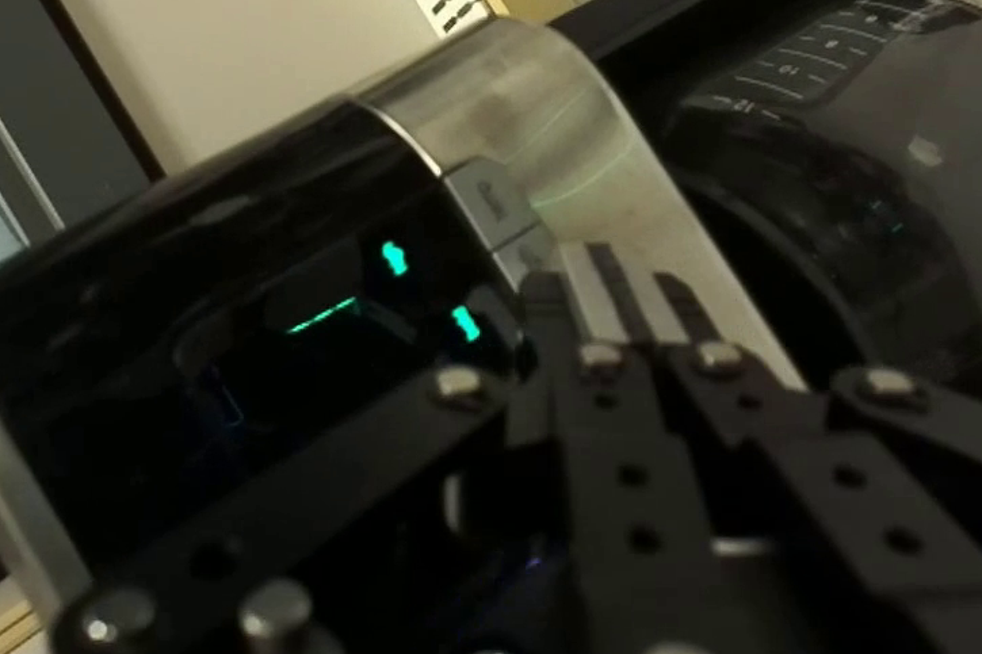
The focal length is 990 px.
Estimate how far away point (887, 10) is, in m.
0.29
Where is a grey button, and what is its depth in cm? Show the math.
Location: (480, 183)
Edge pixels: (466, 163), (514, 235)
Size in the image = √((514 − 466)² + (235 − 163)²) = 87 px
True size ≈ 1.6 cm
Distance from the camera = focal length × true size / size in the image = 990 × 1.6 / 87 = 18.2 cm
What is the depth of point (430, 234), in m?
0.18
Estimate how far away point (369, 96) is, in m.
0.20
